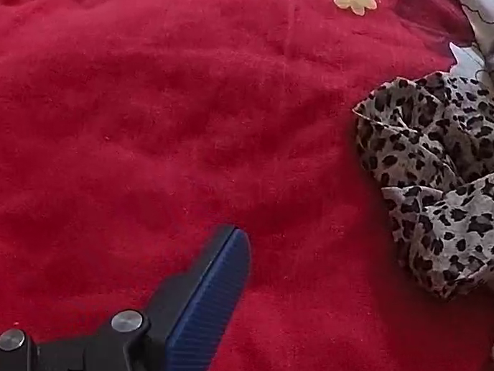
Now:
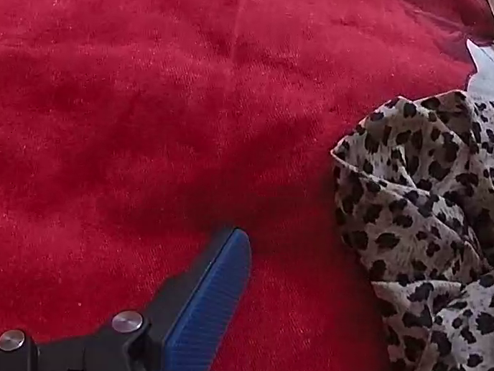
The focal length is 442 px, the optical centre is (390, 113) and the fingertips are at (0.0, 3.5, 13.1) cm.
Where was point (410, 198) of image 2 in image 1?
[403, 133]
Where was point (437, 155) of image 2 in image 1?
[423, 111]
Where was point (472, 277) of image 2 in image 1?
[450, 188]
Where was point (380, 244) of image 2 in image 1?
[385, 163]
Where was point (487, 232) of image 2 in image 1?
[461, 160]
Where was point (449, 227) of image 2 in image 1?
[431, 152]
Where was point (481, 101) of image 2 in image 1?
[454, 77]
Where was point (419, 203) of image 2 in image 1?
[410, 136]
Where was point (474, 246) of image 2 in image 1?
[451, 167]
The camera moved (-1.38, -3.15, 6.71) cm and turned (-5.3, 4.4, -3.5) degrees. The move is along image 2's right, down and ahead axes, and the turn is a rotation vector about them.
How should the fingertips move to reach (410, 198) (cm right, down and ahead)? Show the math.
Same point in image 1: (403, 133)
Lens distortion: small
With the camera's turn undone = (403, 133) rotated by (5.3, -4.4, 3.5) degrees = (369, 92)
Disparity in y = 92 - 198 = -106 px
Pixels from centre = 92 - 113 = -21 px
Depth = (focal length × move down - pixels from centre × move ahead) / disparity = (442 × (-3.15) - (-21) × 6.71) / (-106) = (-1392.3 - (-140.91)) / (-106) = -1251.39 / (-106) = 11.8 cm
Right of the camera = (x - centre x) × depth / focal length = (410 - 390) × 11.8 / 442 = 0.5 cm
Down from the camera = (y - centre y) × depth / focal length = (198 - 113) × 11.8 / 442 = 2.3 cm
From the fingertips = (right, down, depth) - fingertips = (0.5, 2.3, 11.8) - (0.0, 3.5, 13.1) = (0.5, -1.2, -1.3) cm
Would closing now pinch that exact spot? maybe
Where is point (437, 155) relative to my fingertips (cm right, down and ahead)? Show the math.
Same point in image 1: (423, 111)
Lens distortion: small
With the camera's turn undone = (423, 111) rotated by (5.3, -4.4, 3.5) degrees = (390, 71)
Disparity in y = 71 - 155 = -84 px
Pixels from centre = 71 - 113 = -42 px
Depth = (focal length × move down - pixels from centre × move ahead) / disparity = (442 × (-3.15) - (-42) × 6.71) / (-84) = (-1392.3 - (-281.82)) / (-84) = -1110.48 / (-84) = 13.2 cm
Right of the camera = (x - centre x) × depth / focal length = (437 - 390) × 13.2 / 442 = 1.4 cm
Down from the camera = (y - centre y) × depth / focal length = (155 - 113) × 13.2 / 442 = 1.3 cm
From the fingertips = (right, down, depth) - fingertips = (1.4, 1.3, 13.2) - (0.0, 3.5, 13.1) = (1.4, -2.2, 0.1) cm
Would closing now pinch that exact spot? no
